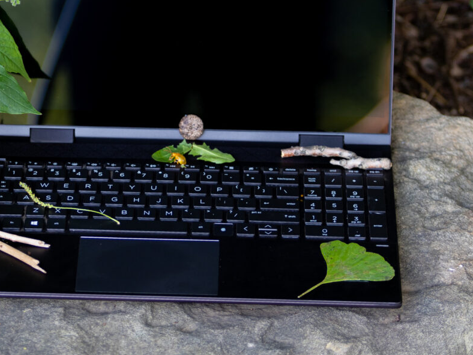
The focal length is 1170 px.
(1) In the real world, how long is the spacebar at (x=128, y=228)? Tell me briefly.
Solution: Roughly 96 millimetres at its longest.
